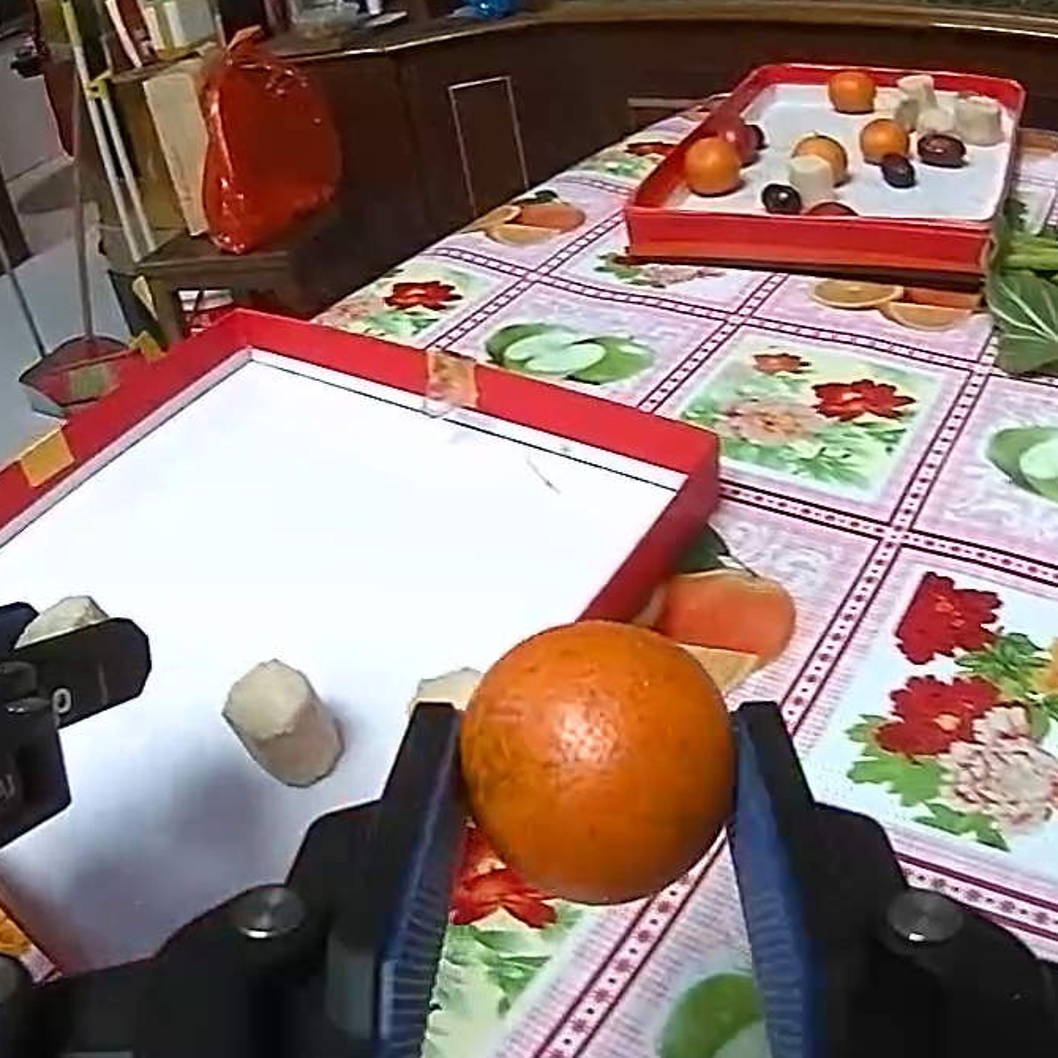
Q1. If you pull the tray at <929, 228> toward the centre of the photo, on which side of it are you, left or right?
a) left
b) right
A1. a) left

Q2. Is it false that the tray at <929, 228> sits right of the photo's centre?
a) no
b) yes
A2. a) no

